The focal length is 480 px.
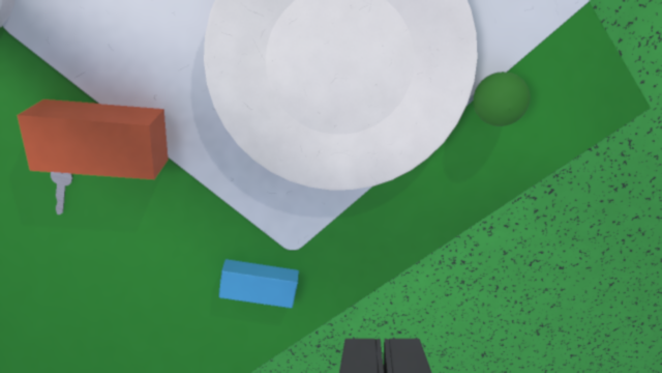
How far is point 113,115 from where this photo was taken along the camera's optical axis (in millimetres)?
385

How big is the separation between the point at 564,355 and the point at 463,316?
1.336ft

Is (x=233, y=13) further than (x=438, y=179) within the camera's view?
No

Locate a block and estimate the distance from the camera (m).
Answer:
[94,139], 0.379 m

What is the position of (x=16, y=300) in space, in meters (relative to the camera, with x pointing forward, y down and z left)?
(0.508, 0.121, 0.333)

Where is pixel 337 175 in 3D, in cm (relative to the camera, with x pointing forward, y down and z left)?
(41.9, -0.9, -0.6)

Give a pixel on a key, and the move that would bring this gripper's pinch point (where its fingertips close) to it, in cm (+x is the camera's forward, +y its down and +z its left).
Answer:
(61, 187), offset (30.9, -4.6, 26.1)

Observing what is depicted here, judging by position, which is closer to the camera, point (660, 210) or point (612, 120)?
point (612, 120)

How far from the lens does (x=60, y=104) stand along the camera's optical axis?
0.397 meters

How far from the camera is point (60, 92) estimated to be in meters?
0.403

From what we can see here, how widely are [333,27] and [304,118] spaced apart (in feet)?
0.257

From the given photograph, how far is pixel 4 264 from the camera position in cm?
48.6

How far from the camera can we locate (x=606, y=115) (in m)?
0.415

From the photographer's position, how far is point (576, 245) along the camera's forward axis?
4.666ft

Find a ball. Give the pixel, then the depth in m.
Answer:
(501, 98), 0.363 m

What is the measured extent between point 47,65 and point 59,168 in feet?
0.277

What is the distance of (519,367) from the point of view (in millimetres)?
1663

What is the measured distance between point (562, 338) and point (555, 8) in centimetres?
150.7

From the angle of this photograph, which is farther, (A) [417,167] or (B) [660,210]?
(B) [660,210]

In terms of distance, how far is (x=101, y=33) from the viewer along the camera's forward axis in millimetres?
379

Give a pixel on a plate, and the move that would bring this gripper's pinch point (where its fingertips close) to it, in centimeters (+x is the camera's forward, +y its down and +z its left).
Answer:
(339, 83), offset (26.2, -13.1, 0.7)
